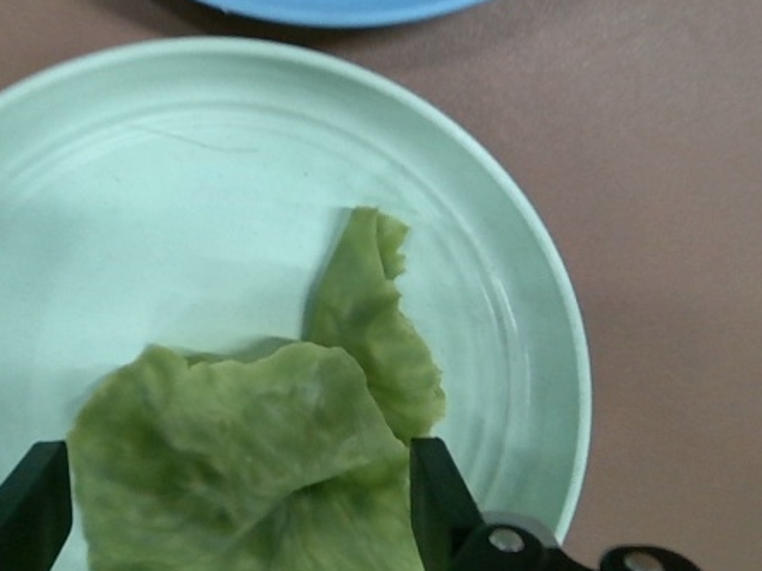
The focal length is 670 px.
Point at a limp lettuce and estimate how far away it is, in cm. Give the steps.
Pixel: (239, 485)
Edges: (79, 415), (439, 415)
Apparent span = 439 - 79 = 360 px
Real span: about 10.9 cm
Depth = focal length * real span / apparent span = 670 * 10.9 / 360 = 20.3 cm
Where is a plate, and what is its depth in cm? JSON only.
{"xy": [155, 191], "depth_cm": 19.6}
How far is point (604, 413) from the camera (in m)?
0.22
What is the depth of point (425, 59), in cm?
20.1
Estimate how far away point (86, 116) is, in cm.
18.7
